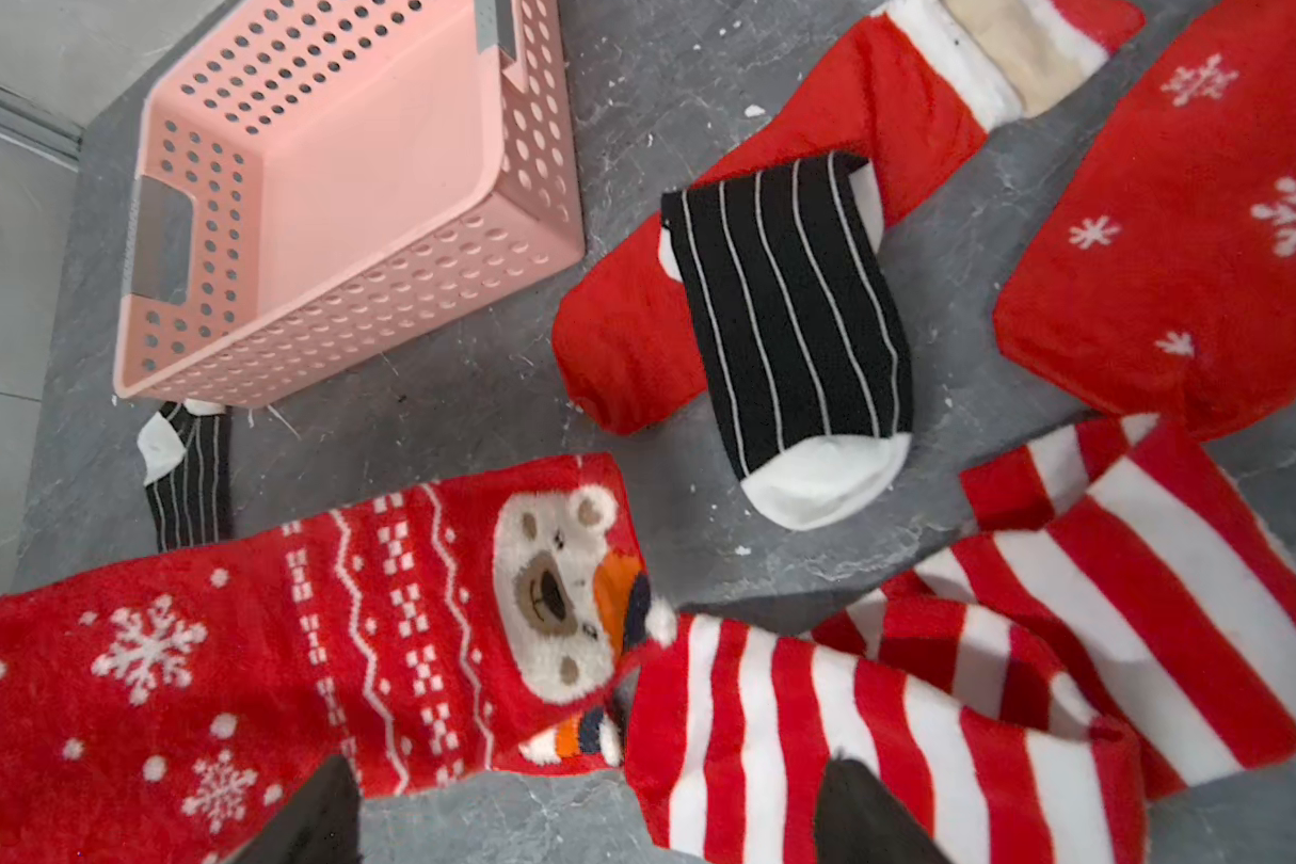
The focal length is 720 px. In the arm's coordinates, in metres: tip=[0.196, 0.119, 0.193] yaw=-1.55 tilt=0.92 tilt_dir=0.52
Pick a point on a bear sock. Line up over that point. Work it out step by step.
Bear sock: pixel (59, 715)
Where the gripper would land: (868, 701)
Gap right in the picture ≈ -0.137 m
Gap up in the picture ≈ 0.001 m
Picture right, in the arm's axes = (cos(yaw), sin(yaw)) = (cos(-1.55), sin(-1.55)) = (0.021, -1.000)
Picture up, in the arm's axes = (-sin(yaw), cos(yaw)) = (1.000, 0.021)
Move = gap right × picture right + gap up × picture up = -0.137 × (0.021, -1.000) + 0.001 × (1.000, 0.021) = (-0.002, 0.137) m
New position = tip + move = (0.196, 0.119) + (-0.002, 0.137) = (0.194, 0.256) m
Distance to move = √((-0.002)² + 0.137²) = 0.137 m
Lined up before the move (within 0.02 m)? 0.137 ≥ 0.02, so no
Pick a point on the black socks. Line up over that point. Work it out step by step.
Black socks: pixel (788, 338)
Where the gripper would land: (868, 701)
Gap right in the picture ≈ -0.022 m
Gap up in the picture ≈ 0.116 m
Picture right, in the arm's axes = (cos(yaw), sin(yaw)) = (cos(-1.55), sin(-1.55)) = (0.021, -1.000)
Picture up, in the arm's axes = (-sin(yaw), cos(yaw)) = (1.000, 0.021)
Move = gap right × picture right + gap up × picture up = -0.022 × (0.021, -1.000) + 0.116 × (1.000, 0.021) = (0.116, 0.024) m
New position = tip + move = (0.196, 0.119) + (0.116, 0.024) = (0.312, 0.143) m
Distance to move = √(0.116² + 0.024²) = 0.118 m
Lined up before the move (within 0.02 m)? 0.118 ≥ 0.02, so no
